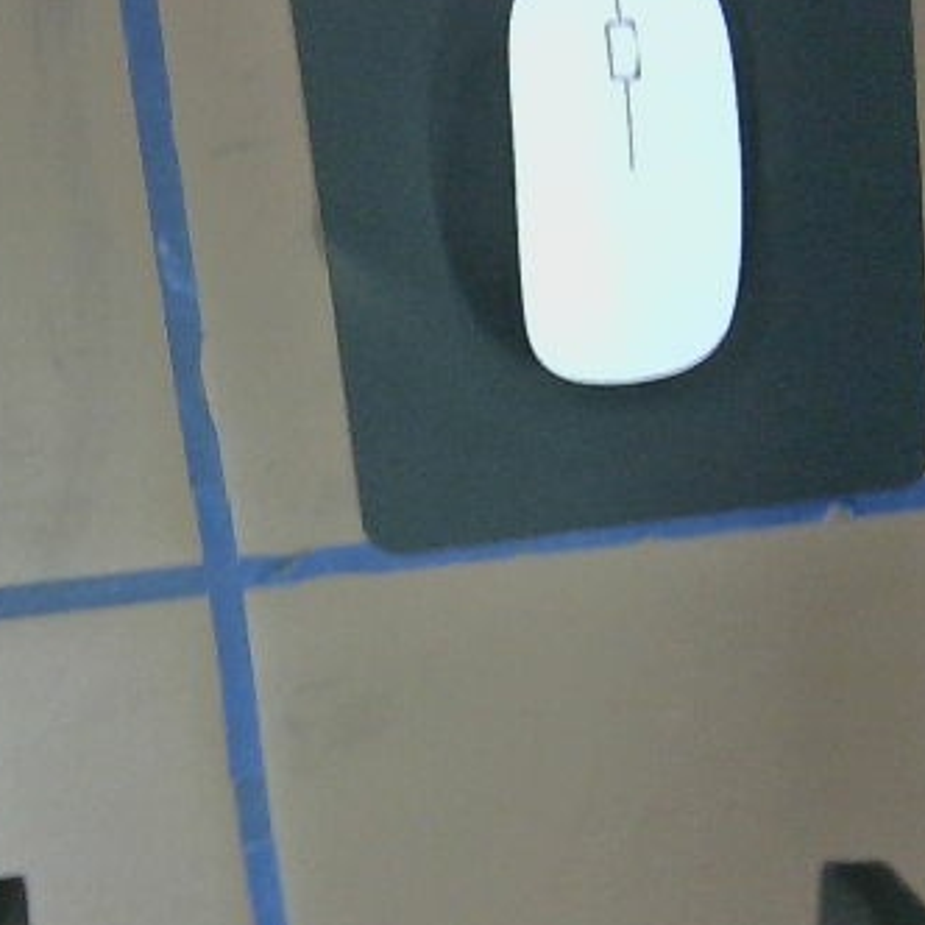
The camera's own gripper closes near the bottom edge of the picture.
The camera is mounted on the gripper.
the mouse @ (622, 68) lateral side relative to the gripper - right
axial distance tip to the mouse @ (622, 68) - 7.2 in
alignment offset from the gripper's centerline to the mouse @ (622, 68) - 2.5 in right, 5.1 in up
